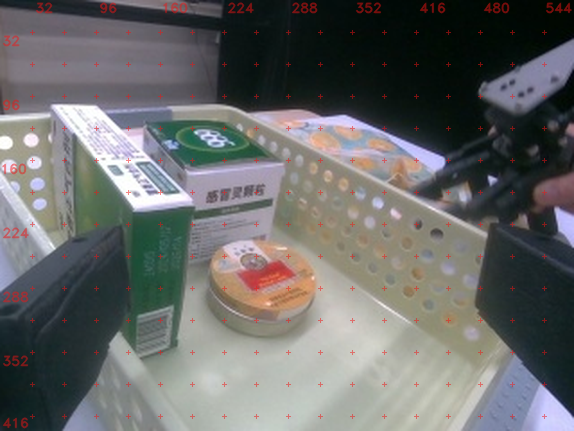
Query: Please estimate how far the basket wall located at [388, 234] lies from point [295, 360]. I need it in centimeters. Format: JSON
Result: {"result_cm": 10.9}
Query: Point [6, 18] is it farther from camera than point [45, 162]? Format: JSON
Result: {"result": true}
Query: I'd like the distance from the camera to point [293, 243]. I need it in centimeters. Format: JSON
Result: {"result_cm": 33.3}
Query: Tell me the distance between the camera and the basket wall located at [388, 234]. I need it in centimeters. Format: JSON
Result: {"result_cm": 27.7}
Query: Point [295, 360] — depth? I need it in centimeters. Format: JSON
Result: {"result_cm": 22.9}
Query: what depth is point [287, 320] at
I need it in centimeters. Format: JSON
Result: {"result_cm": 23.4}
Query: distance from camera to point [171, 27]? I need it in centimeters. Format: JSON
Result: {"result_cm": 156.3}
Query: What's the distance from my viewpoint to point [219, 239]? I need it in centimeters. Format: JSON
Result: {"result_cm": 28.1}
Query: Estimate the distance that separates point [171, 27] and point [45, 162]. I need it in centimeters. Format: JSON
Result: {"result_cm": 152.8}
